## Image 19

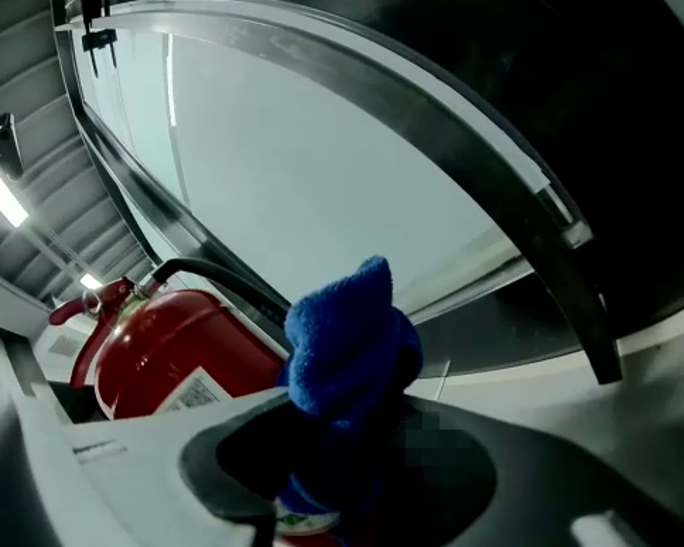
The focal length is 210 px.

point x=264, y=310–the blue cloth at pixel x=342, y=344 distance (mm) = 95
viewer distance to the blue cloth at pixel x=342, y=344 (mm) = 76
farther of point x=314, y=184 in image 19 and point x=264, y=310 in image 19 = point x=314, y=184 in image 19
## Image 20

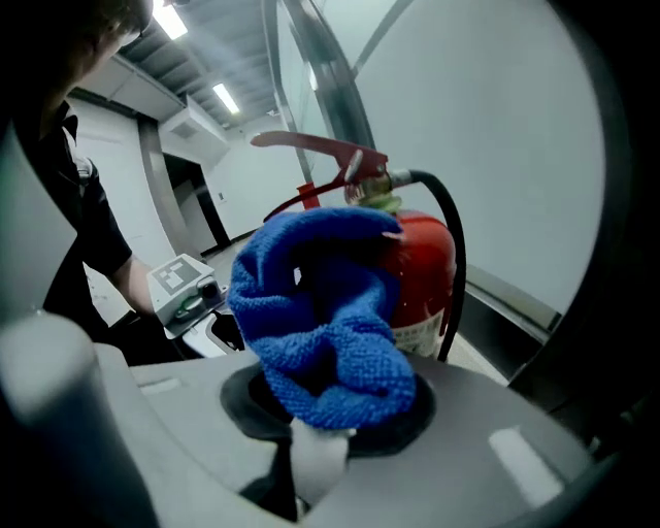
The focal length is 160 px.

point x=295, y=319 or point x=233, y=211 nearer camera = point x=295, y=319
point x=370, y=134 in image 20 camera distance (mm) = 450
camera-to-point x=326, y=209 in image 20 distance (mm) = 84
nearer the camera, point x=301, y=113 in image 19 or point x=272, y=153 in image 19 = point x=301, y=113 in image 19
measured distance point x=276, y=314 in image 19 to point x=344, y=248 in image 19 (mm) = 221
